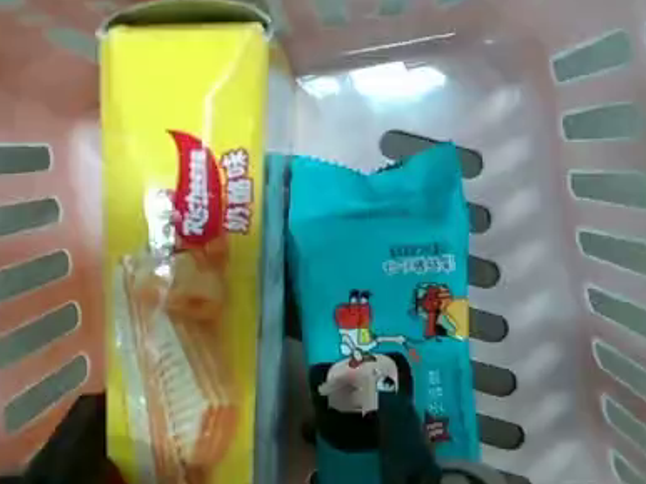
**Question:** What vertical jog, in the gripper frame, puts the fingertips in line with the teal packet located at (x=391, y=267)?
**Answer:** Shift 28 millimetres up to line up.

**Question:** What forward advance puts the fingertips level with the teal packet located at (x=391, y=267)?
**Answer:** It's 29 millimetres.

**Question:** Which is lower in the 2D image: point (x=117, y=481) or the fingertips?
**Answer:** Point (x=117, y=481) is lower in the 2D image.

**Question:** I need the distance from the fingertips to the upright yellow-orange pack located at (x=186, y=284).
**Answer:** The gap is 51 millimetres.

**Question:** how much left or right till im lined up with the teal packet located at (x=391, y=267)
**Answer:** 38 millimetres right, approximately.

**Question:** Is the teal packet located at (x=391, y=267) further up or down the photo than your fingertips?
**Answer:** The teal packet located at (x=391, y=267) is further up in the photo.

